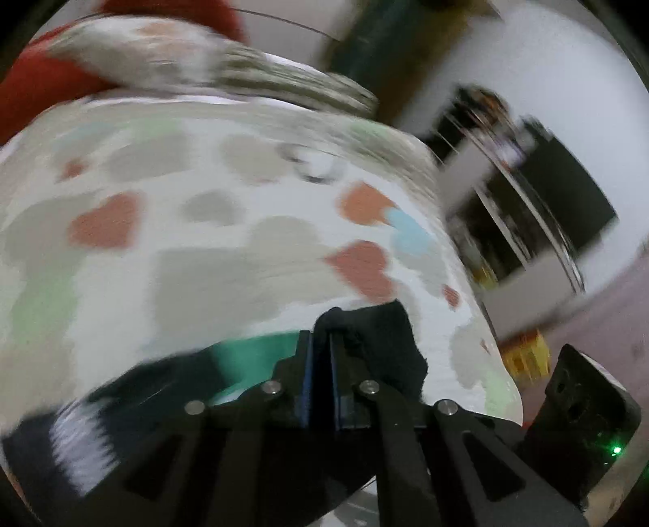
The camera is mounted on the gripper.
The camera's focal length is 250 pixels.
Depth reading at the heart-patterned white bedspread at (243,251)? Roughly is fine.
About 9 inches
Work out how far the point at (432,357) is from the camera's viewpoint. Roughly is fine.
About 11 inches
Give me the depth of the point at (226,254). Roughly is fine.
About 9 inches
